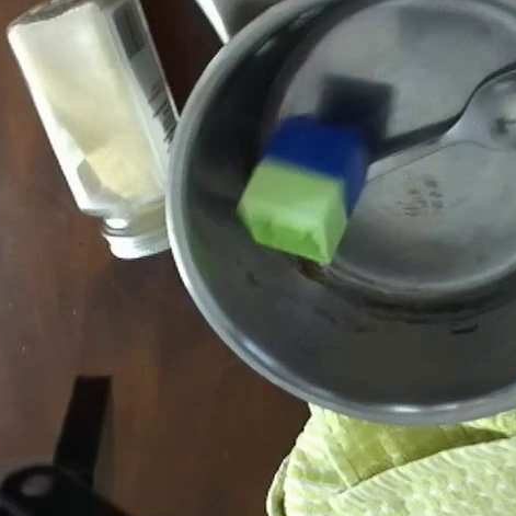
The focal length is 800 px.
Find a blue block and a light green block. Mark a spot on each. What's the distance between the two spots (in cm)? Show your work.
Blue block: pixel (319, 151), depth ≈ 29.0 cm
Light green block: pixel (295, 209), depth ≈ 28.5 cm
Offset in the image plane ≈ 2.3 cm
Depth offset = 29.0 - 28.5 = 0.5 cm
Straight-line distance = sqrt(offset in the image plane^2 + depth offset^2) = sqrt(2.3^2 + 0.5^2) = 2.4 cm
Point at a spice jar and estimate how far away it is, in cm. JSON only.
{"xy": [99, 107], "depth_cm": 31.5}
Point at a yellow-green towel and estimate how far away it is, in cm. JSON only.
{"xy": [459, 492], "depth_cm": 37.3}
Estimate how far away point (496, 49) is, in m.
0.266
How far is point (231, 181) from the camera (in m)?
0.308
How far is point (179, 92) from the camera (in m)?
0.344
